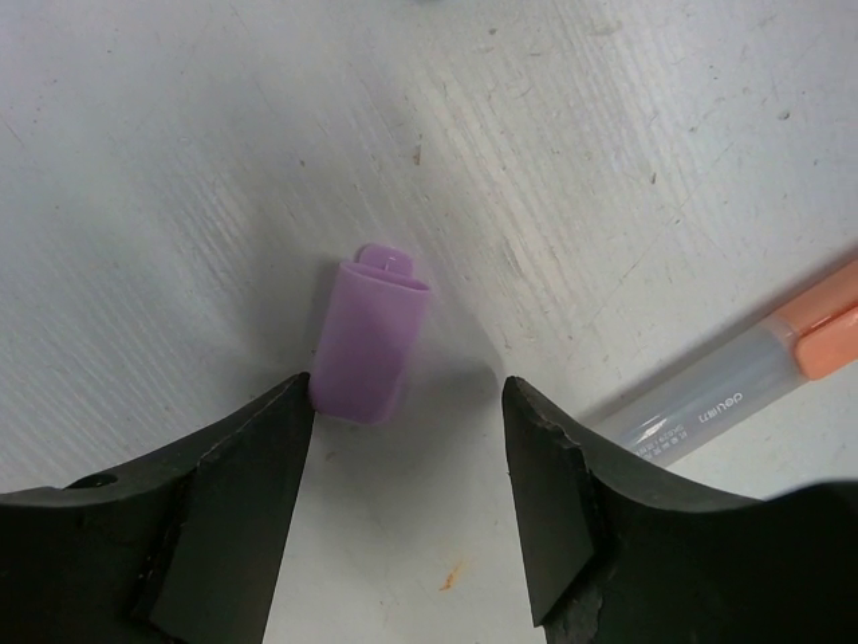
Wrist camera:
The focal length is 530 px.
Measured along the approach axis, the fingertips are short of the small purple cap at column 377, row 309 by 1 cm.
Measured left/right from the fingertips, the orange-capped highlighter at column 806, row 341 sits 11 cm right.
